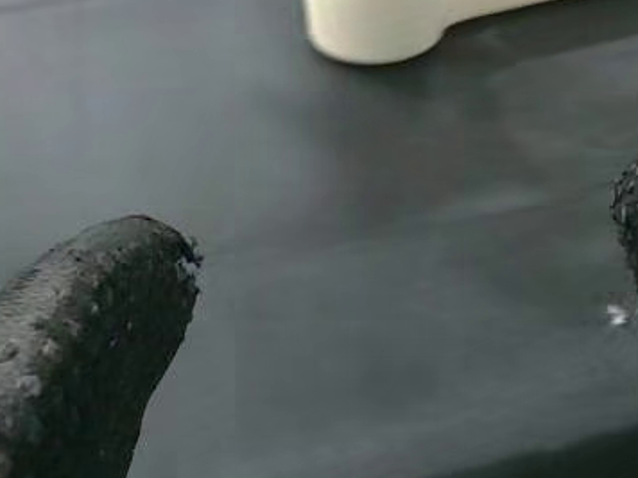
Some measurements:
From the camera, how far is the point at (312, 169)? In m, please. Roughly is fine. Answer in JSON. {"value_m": 0.21}
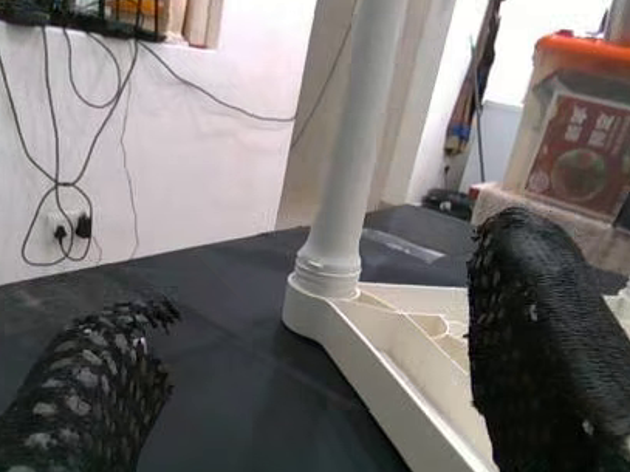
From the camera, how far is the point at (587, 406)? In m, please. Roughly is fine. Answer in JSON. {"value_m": 0.06}
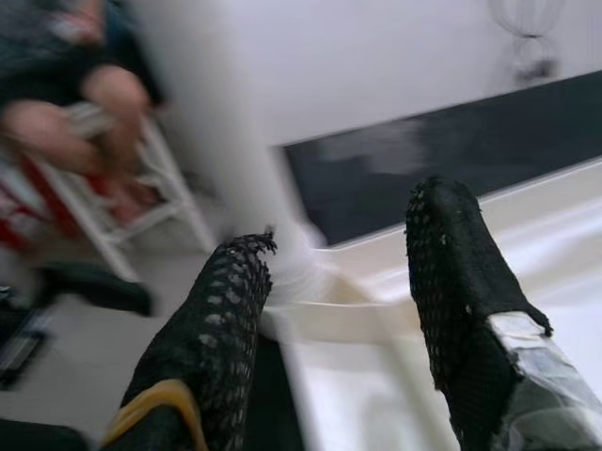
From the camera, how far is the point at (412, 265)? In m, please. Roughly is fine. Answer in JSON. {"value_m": 0.09}
